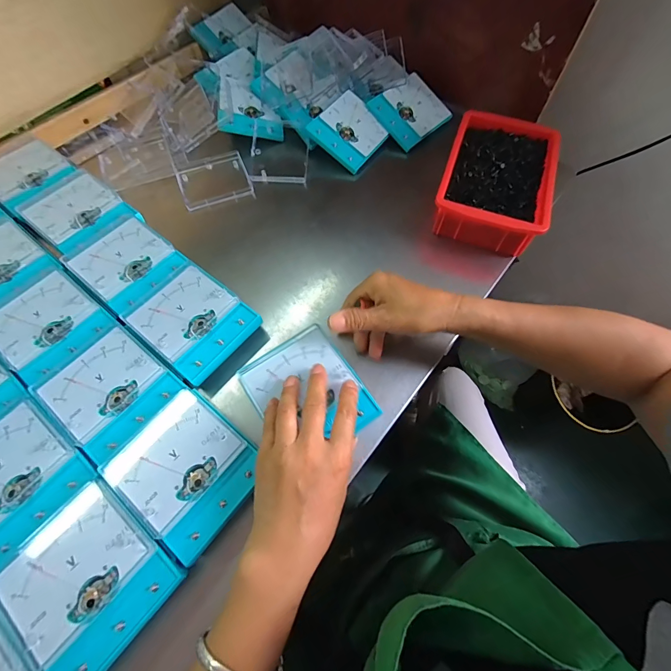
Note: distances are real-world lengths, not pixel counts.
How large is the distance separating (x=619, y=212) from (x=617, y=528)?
86.3 centimetres

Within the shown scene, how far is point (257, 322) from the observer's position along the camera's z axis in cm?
38.7

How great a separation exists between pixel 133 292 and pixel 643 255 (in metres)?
0.957

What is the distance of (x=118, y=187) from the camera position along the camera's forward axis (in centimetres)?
51.0

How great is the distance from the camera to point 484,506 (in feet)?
1.642

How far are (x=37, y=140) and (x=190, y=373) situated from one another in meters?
0.427

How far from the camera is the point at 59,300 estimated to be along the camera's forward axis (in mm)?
392

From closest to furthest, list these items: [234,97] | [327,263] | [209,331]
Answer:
1. [209,331]
2. [327,263]
3. [234,97]

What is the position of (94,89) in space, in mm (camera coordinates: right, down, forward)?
(-390, -400, 561)

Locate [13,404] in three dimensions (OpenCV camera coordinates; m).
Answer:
(-0.310, 0.066, 0.348)

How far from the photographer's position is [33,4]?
462 mm

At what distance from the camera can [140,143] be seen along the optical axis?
0.559 metres

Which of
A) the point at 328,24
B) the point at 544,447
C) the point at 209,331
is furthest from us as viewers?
the point at 544,447

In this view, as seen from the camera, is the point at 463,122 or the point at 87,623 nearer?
the point at 87,623

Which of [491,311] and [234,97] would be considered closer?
[491,311]

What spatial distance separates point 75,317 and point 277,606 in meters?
0.347

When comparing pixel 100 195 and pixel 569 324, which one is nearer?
pixel 569 324

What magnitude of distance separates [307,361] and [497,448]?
442 mm

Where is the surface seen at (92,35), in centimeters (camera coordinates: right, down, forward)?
(-36.5, -45.4, 51.8)

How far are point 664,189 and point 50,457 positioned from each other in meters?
0.990

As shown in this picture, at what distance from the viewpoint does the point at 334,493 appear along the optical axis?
0.901 feet

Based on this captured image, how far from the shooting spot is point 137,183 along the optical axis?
52.3 centimetres

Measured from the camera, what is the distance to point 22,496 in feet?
1.027
